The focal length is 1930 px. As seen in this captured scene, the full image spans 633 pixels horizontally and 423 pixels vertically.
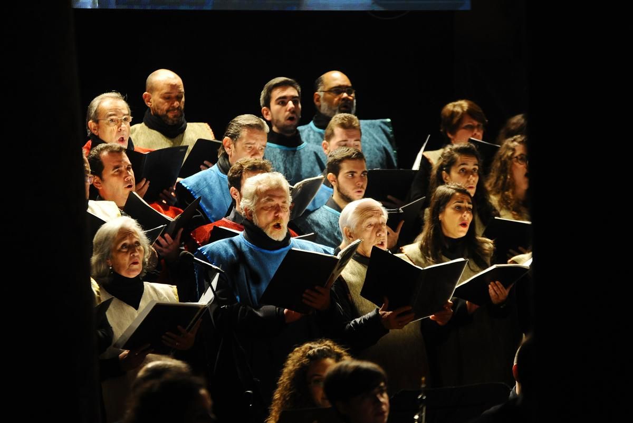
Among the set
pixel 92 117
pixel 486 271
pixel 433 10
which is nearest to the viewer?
pixel 486 271

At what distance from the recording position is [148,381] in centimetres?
620

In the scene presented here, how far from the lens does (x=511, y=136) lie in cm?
1372

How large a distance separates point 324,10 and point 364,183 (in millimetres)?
5056

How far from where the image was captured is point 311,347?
8.25m

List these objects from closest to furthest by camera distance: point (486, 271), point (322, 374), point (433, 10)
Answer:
1. point (322, 374)
2. point (486, 271)
3. point (433, 10)

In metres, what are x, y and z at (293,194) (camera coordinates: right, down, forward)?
(-0.13, -0.10, 11.02)

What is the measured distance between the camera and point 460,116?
14.0m

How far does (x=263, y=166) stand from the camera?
10867mm

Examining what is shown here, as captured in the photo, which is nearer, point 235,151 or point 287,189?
point 287,189

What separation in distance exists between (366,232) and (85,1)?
5468 millimetres

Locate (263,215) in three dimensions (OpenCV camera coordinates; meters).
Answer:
(-0.27, 0.02, 9.84)

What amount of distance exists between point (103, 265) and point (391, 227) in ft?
8.56

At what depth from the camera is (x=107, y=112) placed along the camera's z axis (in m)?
11.7

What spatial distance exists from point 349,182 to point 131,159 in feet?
4.74

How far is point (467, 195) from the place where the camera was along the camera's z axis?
10.9 metres

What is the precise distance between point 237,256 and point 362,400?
3.27 metres

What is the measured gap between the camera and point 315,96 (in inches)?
559

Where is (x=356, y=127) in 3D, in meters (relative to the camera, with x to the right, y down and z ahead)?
(0.27, -0.56, 12.83)

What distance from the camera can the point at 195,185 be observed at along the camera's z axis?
38.1 feet

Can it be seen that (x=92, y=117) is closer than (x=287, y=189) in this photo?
No

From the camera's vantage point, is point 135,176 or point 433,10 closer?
point 135,176

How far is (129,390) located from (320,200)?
3.99 metres
